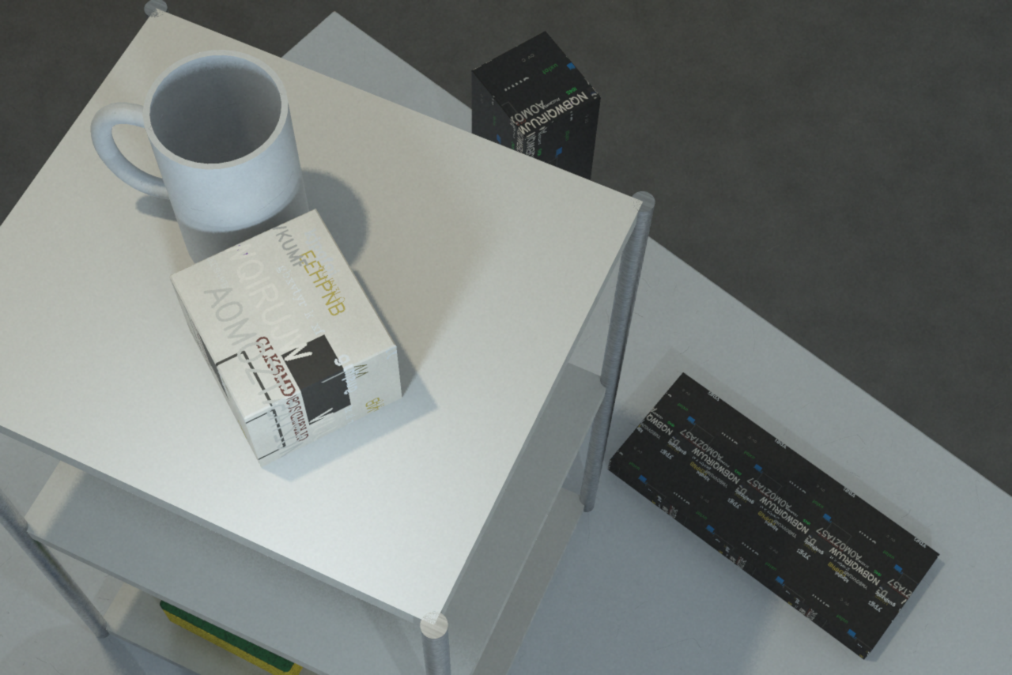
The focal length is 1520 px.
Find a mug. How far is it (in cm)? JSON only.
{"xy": [213, 129], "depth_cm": 74.8}
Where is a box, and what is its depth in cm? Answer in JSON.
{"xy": [773, 514], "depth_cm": 118.1}
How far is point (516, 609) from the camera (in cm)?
115.3
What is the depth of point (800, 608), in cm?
116.2
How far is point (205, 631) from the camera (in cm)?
110.9
